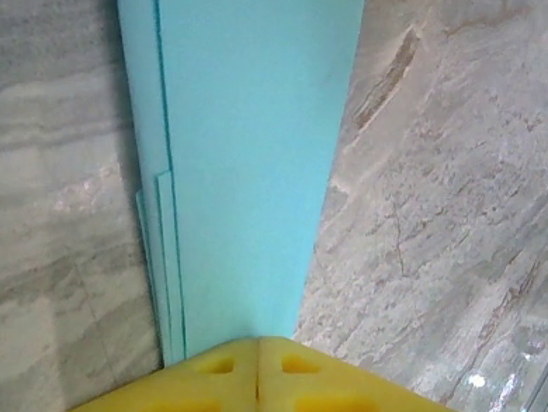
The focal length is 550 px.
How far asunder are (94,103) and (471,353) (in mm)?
162

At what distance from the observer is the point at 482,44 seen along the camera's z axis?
133mm

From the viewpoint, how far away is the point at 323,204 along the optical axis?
10.1 centimetres

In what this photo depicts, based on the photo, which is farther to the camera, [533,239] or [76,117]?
[533,239]

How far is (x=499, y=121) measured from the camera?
0.503ft

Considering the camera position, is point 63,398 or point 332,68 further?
point 332,68

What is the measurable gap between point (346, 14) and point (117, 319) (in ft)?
0.19

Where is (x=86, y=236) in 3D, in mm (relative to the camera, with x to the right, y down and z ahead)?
(-23, 4, 65)

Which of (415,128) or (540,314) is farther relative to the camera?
(540,314)

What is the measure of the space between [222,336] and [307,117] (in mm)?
37

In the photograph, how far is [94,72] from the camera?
0.197 feet

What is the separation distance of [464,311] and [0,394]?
13.9cm

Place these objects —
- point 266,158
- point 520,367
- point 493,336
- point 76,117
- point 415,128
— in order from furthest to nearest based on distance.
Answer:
point 520,367, point 493,336, point 415,128, point 266,158, point 76,117

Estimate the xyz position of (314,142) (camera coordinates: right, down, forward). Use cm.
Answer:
(0.7, -1.1, 9.2)

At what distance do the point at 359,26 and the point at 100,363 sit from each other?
2.62 inches

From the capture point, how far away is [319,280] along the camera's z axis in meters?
0.11

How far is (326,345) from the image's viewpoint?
11.5 cm

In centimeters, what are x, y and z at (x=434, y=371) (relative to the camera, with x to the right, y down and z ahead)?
(4.6, 4.8, 16.6)

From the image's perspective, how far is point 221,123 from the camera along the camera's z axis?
7.5 cm

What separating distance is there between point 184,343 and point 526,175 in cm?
14.0

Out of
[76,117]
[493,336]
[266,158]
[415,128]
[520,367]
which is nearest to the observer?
[76,117]

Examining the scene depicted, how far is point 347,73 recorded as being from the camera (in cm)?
9.4

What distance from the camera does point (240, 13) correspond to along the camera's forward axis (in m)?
0.07
